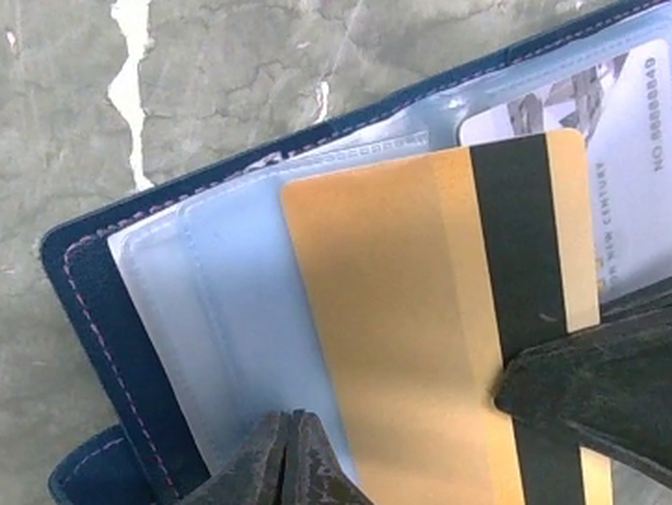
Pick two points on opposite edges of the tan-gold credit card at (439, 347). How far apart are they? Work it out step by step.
Actual size ≈ 5.2 cm
Endpoints: (330, 367), (598, 319)
Apparent size = √((598 − 330)² + (367 − 319)²) = 272 px
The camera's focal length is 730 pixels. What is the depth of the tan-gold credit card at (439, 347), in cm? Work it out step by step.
Distance from the camera = focal length × actual size / apparent size = 730 × 5.2 / 272 = 14.0 cm
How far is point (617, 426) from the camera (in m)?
0.133
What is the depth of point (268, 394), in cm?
14.5
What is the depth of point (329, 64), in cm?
13.8
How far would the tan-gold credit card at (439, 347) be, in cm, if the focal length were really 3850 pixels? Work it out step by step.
Distance from the camera = focal length × actual size / apparent size = 3850 × 5.2 / 272 = 73.6 cm
